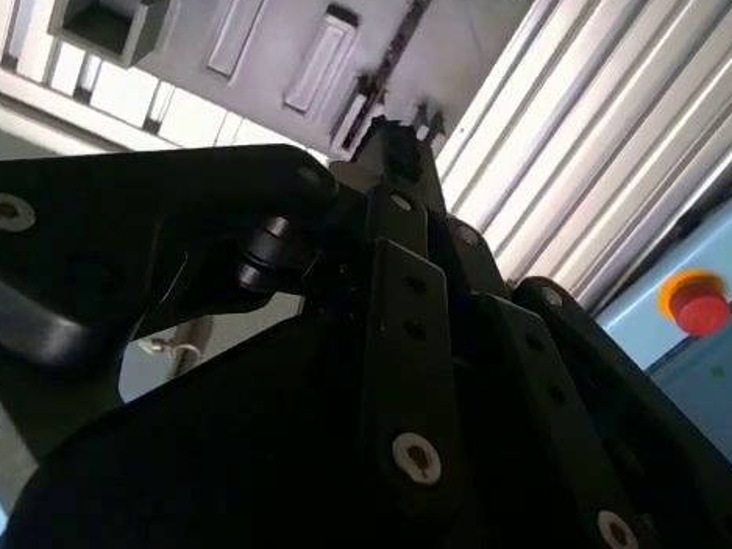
Quick one: is the red button @ <700, 309> under 0.6 inches wide?
Answer:
No
